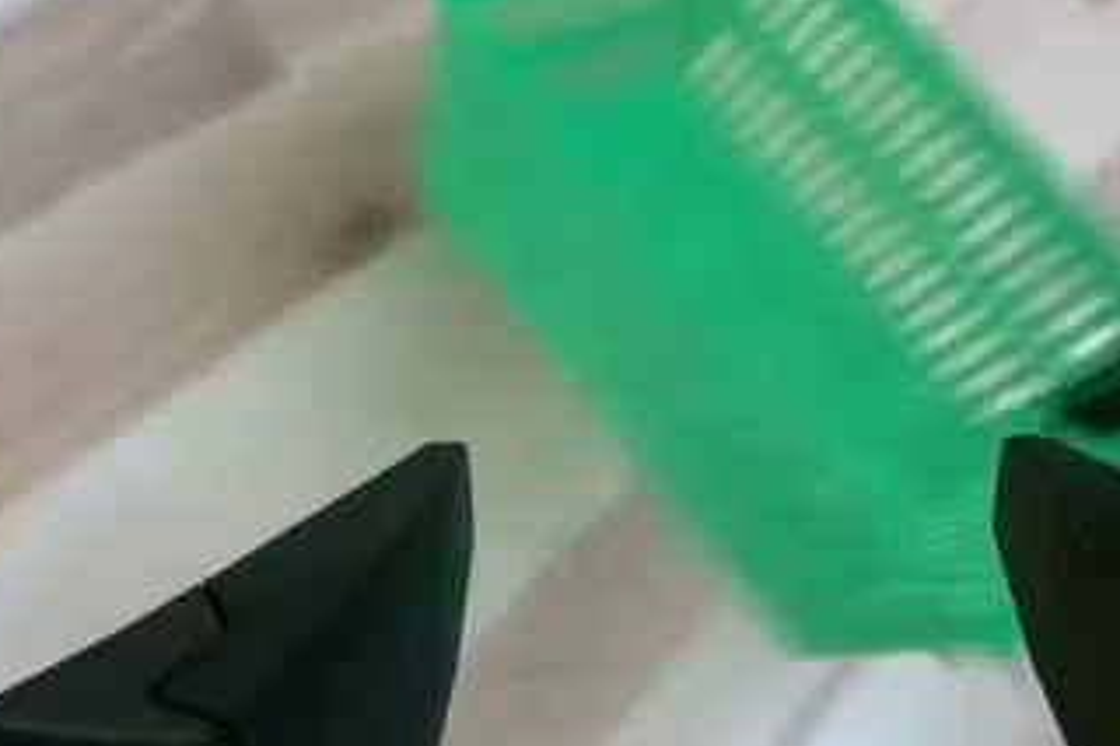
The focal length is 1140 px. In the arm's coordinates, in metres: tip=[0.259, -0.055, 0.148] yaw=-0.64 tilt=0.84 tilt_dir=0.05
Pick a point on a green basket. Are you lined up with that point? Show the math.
Green basket: at (834, 285)
Spot straight below the gripper: (174, 475)
Offset right in the picture ≈ 0.119 m
Offset up in the picture ≈ 0.043 m
Picture right, in the arm's axes = (cos(yaw), sin(yaw)) = (cos(-0.64), sin(-0.64)) = (0.802, -0.597)
Picture up, in the arm's axes = (-sin(yaw), cos(yaw)) = (0.597, 0.802)
Move = offset right · picture right + offset up · picture up = 0.119 · (0.802, -0.597) + 0.043 · (0.597, 0.802) = (0.121, -0.037) m
New position = tip + move = (0.259, -0.055) + (0.121, -0.037) = (0.380, -0.092) m
Length of the move = √(0.121² + (-0.037)²) = 0.127 m
Lined up (within 0.02 m)? 0.127 ≥ 0.02, so no
